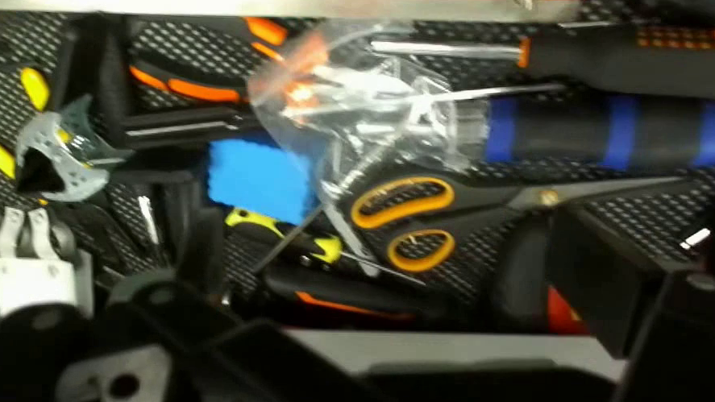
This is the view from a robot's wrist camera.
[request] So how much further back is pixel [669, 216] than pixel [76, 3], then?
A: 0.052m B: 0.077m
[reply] B
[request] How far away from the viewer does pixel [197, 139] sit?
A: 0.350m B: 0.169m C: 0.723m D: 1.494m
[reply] A
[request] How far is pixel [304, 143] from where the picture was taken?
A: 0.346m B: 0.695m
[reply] A
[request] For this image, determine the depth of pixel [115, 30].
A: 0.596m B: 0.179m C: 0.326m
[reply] C
